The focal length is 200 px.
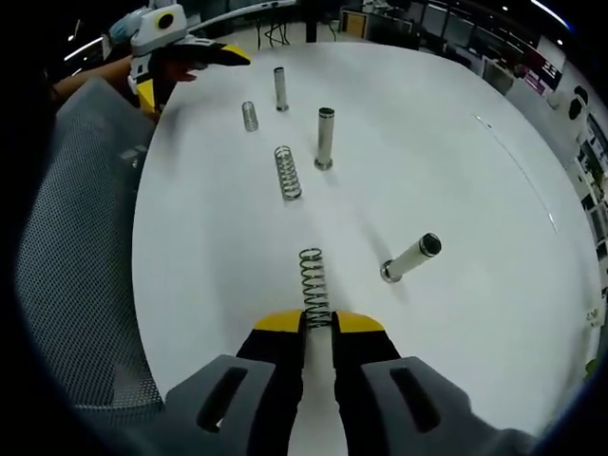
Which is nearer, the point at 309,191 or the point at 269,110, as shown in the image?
the point at 309,191

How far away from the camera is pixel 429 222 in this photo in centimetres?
15.0

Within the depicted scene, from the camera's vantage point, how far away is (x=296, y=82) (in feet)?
0.882

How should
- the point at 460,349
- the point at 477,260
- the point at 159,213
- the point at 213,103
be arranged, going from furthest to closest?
the point at 213,103
the point at 159,213
the point at 477,260
the point at 460,349

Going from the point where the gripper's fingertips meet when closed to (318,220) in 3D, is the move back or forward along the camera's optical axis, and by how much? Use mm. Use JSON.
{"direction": "forward", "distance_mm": 26}

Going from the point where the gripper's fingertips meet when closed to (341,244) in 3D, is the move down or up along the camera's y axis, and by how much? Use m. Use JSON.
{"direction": "up", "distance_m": 0.048}

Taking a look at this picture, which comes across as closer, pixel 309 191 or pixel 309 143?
pixel 309 191

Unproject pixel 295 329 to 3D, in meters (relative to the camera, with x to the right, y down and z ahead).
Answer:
(-0.007, 0.051, 0.089)

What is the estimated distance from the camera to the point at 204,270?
134 millimetres

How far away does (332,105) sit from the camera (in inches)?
9.01

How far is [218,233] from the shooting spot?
0.485ft

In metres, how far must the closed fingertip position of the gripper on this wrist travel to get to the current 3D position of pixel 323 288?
0.021

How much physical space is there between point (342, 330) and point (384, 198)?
114mm

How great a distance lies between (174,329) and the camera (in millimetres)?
112

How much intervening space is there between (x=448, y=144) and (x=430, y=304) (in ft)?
0.674

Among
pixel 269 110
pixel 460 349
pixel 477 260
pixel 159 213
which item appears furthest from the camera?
pixel 269 110

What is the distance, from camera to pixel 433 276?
12.9 cm

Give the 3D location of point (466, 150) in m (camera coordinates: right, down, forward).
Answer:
(0.215, -0.104, 0.202)

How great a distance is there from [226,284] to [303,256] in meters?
0.059

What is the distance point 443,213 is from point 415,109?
0.189 m

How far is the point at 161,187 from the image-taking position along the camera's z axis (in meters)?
0.174

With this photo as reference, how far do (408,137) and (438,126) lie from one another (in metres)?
0.080

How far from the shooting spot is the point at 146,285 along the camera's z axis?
0.414 feet

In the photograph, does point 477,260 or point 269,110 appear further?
point 269,110

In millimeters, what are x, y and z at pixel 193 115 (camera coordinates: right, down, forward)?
(-182, -171, 238)

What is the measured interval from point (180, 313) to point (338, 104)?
0.288 m

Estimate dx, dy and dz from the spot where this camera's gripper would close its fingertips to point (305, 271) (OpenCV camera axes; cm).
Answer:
(-0.8, -3.1, 0.9)
